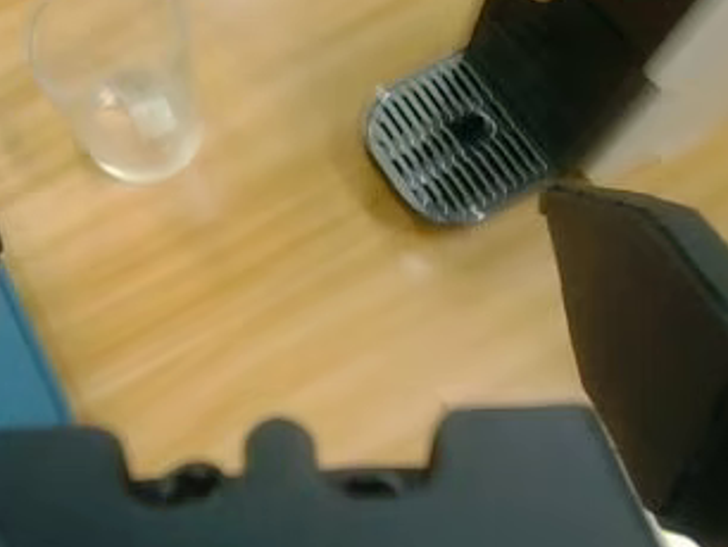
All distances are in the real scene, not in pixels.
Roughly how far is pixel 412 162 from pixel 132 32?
0.562 feet

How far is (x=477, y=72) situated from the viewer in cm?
37.8

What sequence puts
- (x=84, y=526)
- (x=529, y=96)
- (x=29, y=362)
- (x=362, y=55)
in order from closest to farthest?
(x=84, y=526), (x=29, y=362), (x=529, y=96), (x=362, y=55)

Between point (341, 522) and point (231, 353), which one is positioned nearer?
point (341, 522)

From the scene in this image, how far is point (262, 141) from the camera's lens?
15.09 inches

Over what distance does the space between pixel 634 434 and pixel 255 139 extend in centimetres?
31.4

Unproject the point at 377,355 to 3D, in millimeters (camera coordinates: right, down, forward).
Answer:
(6, 41, 354)

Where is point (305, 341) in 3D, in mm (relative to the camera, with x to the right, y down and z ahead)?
(-29, 34, 353)

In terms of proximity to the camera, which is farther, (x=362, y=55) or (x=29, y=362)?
(x=362, y=55)

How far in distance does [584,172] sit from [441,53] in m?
0.105

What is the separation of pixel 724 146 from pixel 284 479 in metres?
0.414

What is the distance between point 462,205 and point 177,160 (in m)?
0.149

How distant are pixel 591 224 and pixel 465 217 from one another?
9.63 inches

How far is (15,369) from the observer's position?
330 millimetres

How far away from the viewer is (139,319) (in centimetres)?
34.6

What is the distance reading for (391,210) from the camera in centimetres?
37.9

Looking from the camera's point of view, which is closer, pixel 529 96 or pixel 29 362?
pixel 29 362

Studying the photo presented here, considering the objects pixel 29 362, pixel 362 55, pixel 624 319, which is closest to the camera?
pixel 624 319

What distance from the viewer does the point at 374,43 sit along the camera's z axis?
0.408 metres

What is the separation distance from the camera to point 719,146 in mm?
409

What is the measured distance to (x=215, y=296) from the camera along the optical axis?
1.164 ft

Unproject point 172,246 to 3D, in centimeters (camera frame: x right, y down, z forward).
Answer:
(-10.0, -1.4, 36.0)

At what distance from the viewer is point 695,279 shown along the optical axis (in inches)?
3.50
